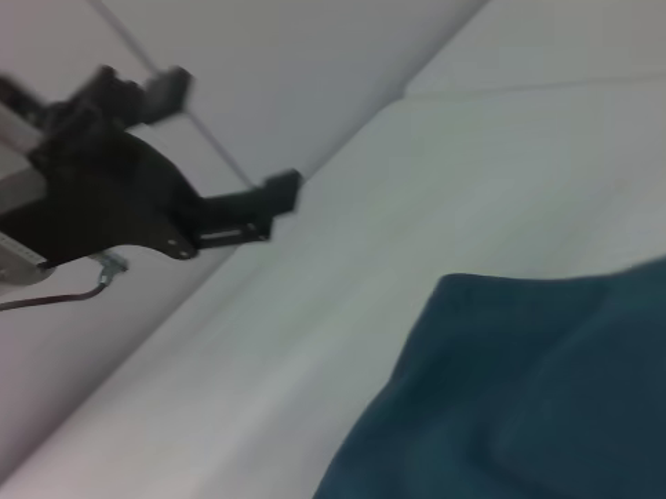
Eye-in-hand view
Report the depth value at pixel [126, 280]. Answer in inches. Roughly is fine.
approx. 34in
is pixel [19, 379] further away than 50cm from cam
yes
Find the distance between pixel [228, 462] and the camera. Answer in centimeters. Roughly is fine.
approx. 57cm
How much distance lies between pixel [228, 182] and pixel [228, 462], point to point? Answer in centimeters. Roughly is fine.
approx. 39cm
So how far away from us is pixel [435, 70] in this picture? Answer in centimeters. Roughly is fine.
approx. 91cm
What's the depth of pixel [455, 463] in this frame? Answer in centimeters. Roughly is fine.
approx. 40cm
